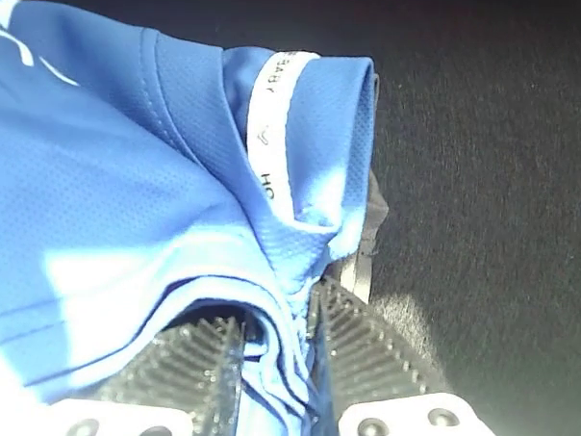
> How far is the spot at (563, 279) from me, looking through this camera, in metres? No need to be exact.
Roughly 0.21 meters.
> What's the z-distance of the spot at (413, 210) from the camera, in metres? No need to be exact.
Roughly 0.20 meters.
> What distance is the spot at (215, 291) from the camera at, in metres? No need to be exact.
Roughly 0.10 meters.
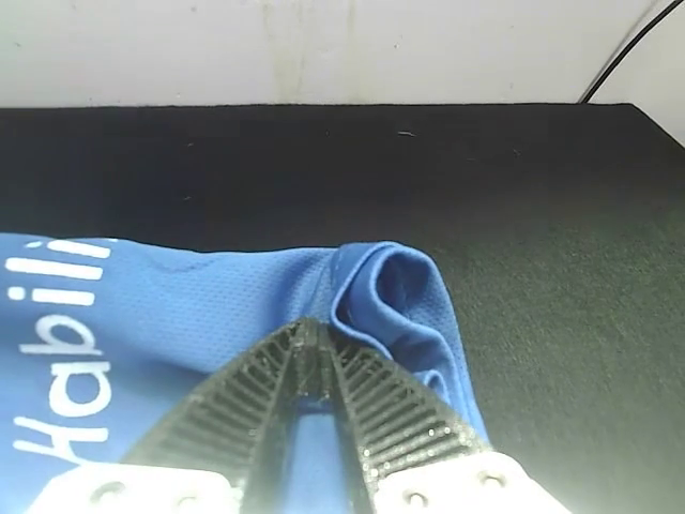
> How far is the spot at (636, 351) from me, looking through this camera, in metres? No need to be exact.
Roughly 0.20 meters.
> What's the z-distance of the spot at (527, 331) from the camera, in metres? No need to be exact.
Roughly 0.19 meters.
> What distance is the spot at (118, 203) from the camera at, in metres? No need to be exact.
Roughly 0.19 meters.
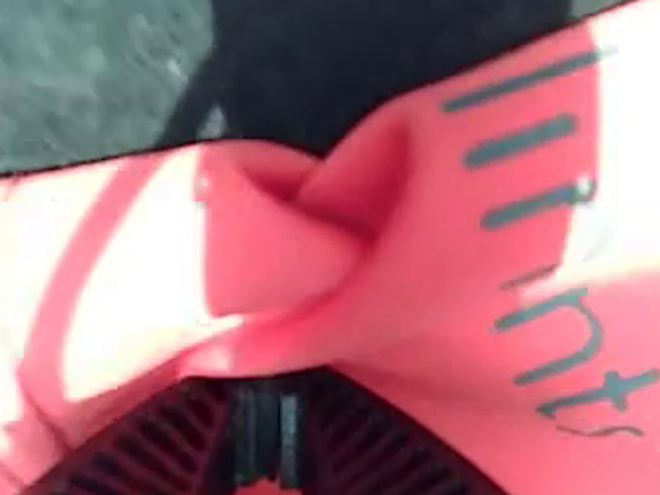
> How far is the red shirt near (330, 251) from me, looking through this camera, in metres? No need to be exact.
Roughly 0.12 meters.
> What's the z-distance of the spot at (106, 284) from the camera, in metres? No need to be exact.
Roughly 0.12 meters.
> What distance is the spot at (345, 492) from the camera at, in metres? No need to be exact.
Roughly 0.10 meters.
